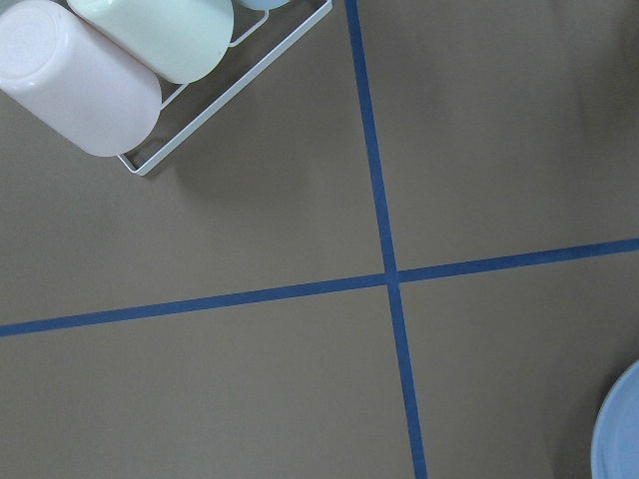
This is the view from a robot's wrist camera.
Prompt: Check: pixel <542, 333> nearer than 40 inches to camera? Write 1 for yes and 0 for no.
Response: 1

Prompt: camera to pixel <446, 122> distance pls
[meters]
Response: I'd estimate 0.384 meters.

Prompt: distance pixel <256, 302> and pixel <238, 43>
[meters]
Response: Estimated: 0.225 meters.

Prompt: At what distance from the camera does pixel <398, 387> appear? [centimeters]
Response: It's 37.9 centimeters away.

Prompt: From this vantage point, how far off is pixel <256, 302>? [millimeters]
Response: The depth is 394 millimeters.

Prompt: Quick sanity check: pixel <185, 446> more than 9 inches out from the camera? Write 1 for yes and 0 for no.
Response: 1

